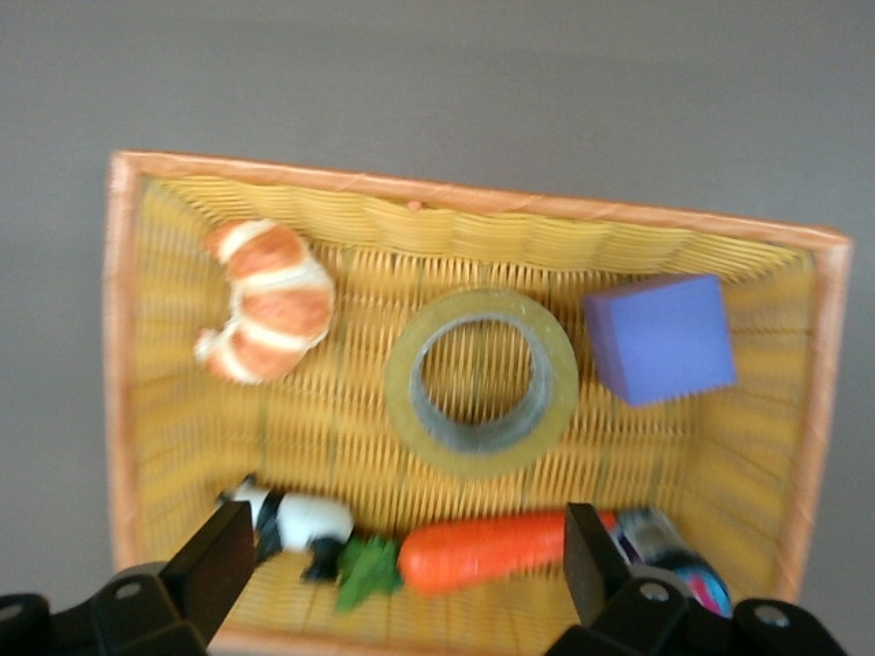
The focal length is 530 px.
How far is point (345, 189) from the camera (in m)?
0.281
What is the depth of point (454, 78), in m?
0.332
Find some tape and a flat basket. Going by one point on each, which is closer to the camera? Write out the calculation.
Tape: at (406, 398), depth ≈ 31.2 cm
Flat basket: at (479, 200), depth ≈ 28.1 cm
Depths: 28.1 < 31.2
Answer: flat basket
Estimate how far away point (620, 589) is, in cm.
10.9
